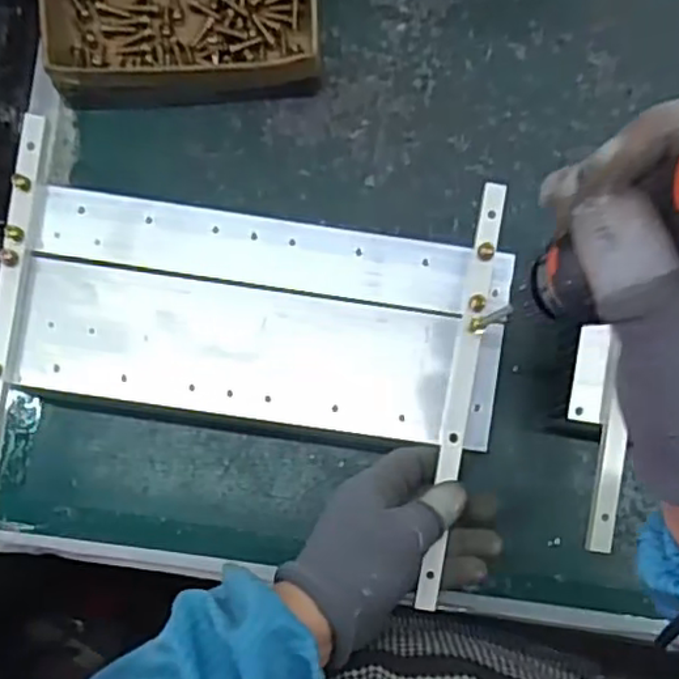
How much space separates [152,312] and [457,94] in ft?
0.835

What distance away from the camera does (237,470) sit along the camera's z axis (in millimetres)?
496

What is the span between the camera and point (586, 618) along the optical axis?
1.527 ft

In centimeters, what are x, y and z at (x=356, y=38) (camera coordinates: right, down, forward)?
(1.2, -19.3, 56.2)

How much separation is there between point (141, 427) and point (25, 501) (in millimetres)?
91

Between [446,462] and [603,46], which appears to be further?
[603,46]

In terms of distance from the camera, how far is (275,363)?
46.1cm

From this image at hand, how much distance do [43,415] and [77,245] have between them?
11.6 centimetres

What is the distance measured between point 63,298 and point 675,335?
1.166ft

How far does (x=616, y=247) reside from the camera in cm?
21.8

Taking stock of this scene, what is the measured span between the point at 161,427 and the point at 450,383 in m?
0.193

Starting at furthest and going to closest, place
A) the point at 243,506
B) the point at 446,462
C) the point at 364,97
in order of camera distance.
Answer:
the point at 364,97, the point at 243,506, the point at 446,462

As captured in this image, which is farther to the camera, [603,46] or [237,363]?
[603,46]

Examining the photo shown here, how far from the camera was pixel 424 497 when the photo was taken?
416 millimetres

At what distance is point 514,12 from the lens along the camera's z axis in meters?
0.565

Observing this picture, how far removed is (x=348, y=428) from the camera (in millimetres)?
451

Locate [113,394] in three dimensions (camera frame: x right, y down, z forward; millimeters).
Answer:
(-132, 35, 451)

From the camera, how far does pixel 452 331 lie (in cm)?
45.6

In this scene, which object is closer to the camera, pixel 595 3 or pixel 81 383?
pixel 81 383

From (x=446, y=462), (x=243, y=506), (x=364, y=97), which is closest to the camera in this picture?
(x=446, y=462)

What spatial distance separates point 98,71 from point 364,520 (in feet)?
1.110

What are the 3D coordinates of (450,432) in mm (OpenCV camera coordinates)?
(65, 57, 441)

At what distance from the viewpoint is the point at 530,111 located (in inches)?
21.65
